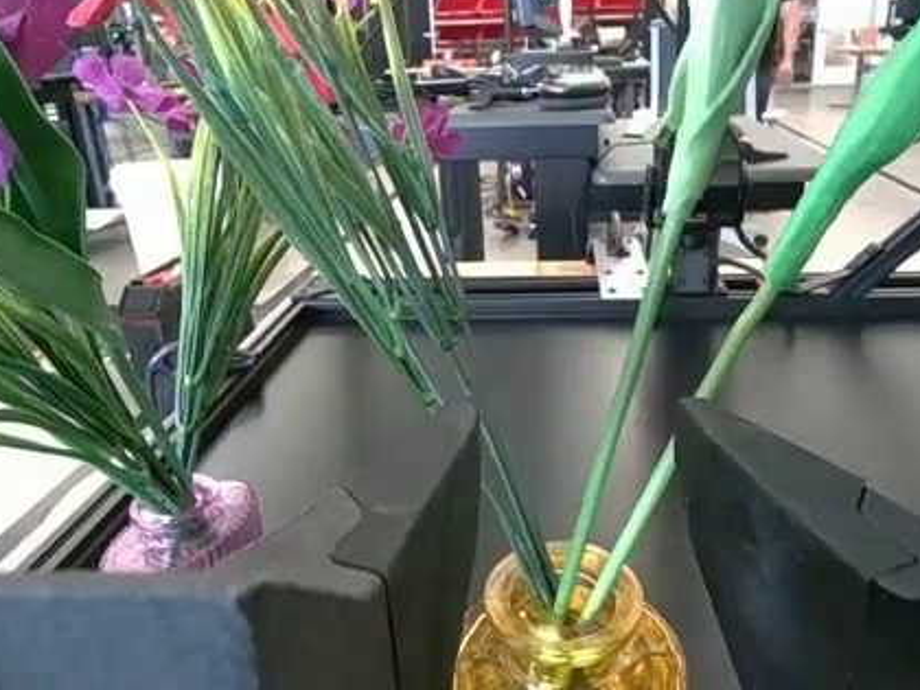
Question: How far sideways, vertically and forward or back is the purple vase seen at (187,539) from the tool tip?
Answer: 5.5 inches to the left, 4.9 inches down and 5.1 inches forward.

Question: The yellow vase seen at (614,653) on the left side of the tool?
Answer: No

Question: please estimate depth for the yellow vase seen at (614,653)
Answer: About 7.5 inches.

